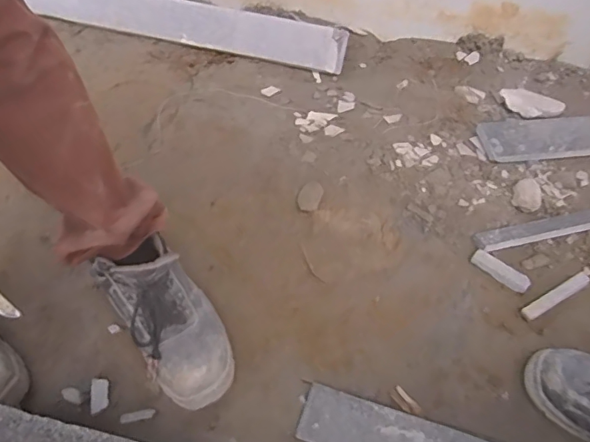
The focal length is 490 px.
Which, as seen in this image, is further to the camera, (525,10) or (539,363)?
(525,10)

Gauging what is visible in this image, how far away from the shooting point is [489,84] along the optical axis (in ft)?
3.498

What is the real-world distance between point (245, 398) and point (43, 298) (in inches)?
13.89

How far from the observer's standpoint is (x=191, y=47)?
3.679ft

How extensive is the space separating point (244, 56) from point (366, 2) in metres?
0.300

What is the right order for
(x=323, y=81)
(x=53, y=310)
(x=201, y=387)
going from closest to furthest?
(x=201, y=387) → (x=53, y=310) → (x=323, y=81)

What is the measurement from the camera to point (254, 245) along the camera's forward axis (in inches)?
31.69

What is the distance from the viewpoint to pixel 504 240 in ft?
2.640

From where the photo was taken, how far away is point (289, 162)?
2.978 ft

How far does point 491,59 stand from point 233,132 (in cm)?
62.1

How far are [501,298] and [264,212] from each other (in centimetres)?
40.7

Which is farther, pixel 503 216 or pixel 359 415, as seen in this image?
pixel 503 216

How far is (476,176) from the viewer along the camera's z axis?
902mm

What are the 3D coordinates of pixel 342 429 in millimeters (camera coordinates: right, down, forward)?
(60, 265, 627)

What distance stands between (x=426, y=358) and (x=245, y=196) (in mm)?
400

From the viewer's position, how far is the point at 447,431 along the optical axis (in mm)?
631

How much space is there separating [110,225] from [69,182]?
0.259ft

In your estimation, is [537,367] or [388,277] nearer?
[537,367]

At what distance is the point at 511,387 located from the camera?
68.7 cm

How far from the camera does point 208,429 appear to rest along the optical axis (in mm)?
639

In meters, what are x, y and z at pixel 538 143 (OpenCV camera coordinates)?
(0.463, -0.148, 0.931)

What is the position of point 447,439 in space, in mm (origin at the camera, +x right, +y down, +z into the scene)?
(194, 278, 625)

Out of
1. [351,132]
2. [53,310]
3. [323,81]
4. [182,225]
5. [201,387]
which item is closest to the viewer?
[201,387]
